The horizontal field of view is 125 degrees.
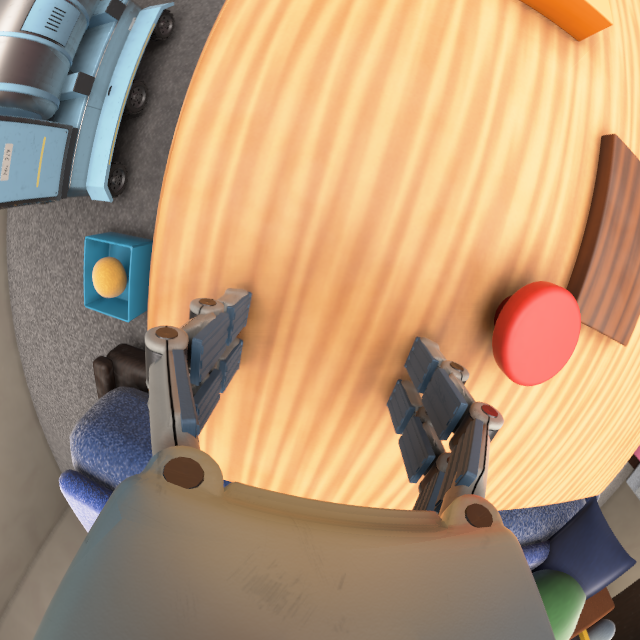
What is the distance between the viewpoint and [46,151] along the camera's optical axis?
418 millimetres

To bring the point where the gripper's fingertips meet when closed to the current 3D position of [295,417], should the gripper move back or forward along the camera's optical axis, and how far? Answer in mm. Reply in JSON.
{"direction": "forward", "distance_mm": 32}

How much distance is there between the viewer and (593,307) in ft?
0.424

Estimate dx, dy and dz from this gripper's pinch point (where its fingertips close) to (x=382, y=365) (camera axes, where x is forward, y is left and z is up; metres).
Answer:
(0.016, -0.033, -0.003)

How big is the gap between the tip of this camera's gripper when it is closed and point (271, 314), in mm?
39

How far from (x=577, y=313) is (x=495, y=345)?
0.051m

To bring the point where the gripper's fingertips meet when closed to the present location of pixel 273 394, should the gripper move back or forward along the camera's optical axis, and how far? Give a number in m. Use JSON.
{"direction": "forward", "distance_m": 0.026}

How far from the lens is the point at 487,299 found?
147mm

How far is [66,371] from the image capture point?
3.513 ft

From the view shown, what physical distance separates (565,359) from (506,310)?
51 millimetres

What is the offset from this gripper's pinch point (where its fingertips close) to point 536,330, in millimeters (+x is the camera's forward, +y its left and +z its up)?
(-33, -102, 18)

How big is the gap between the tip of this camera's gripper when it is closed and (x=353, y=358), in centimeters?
2.2

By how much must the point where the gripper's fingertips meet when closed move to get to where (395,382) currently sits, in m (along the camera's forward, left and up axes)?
(0.020, -0.042, -0.014)

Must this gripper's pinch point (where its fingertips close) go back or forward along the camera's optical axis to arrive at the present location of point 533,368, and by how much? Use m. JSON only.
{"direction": "back", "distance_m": 0.026}

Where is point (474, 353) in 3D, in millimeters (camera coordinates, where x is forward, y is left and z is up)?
(159, -93, -20)

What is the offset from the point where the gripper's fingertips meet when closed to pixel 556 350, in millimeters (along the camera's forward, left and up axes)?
(-29, -121, 7)

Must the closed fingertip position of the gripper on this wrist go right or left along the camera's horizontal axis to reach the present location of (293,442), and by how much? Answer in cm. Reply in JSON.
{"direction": "left", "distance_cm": 2.0}

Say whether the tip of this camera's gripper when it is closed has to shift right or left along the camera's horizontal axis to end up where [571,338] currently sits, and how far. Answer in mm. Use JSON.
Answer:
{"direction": "right", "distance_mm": 131}

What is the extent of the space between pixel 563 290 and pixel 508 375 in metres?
0.051

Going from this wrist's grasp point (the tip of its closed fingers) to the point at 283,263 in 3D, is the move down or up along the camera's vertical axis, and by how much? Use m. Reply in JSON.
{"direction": "up", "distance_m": 0.051}
